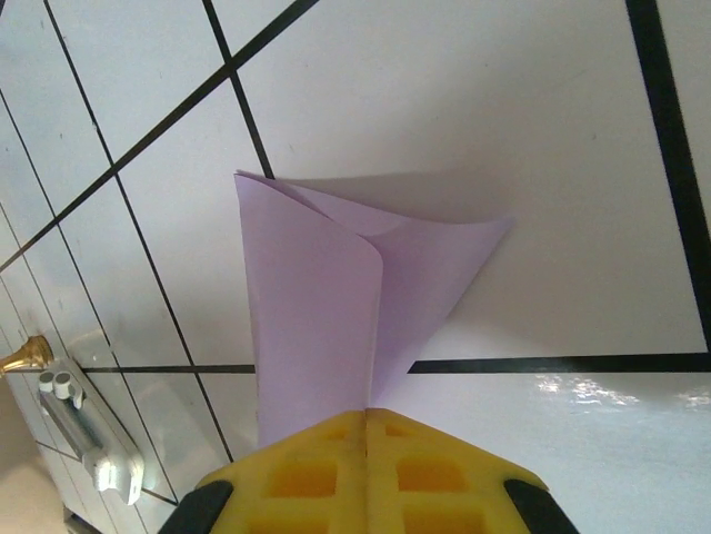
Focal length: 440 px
For this image, determine the depth of the paper @ (333, 300). In centimetres, please. Leave out the unit.
Answer:
13.6
Give an estimate of the distance between the paper @ (333, 300) and the point at (584, 495). In centimetres, please. Leave out the unit.
Answer:
8.2
How far from the camera would you say the point at (24, 158) is in centimetres? Leave out the unit.
Answer:
26.6
Quick one: the point at (584, 495) or the point at (678, 144), which is farther out from the camera?
Answer:
point at (584, 495)
Judging by depth only, is the point at (567, 427) nearer to the viewer than the point at (63, 394)? Return a boolean.
Answer:
True
Could you check which is nearer to the camera, the point at (238, 481) or the point at (179, 482)?
Answer:
point at (238, 481)
I'd like to know the distance between the point at (567, 427) and the point at (238, 481). In centimetres, please. Leave out the unit.
Answer:
7.7
If I drew a straight line from the point at (179, 482) to the point at (63, 394), how long would it be in centimetres? Leave out the unit.
Answer:
12.0
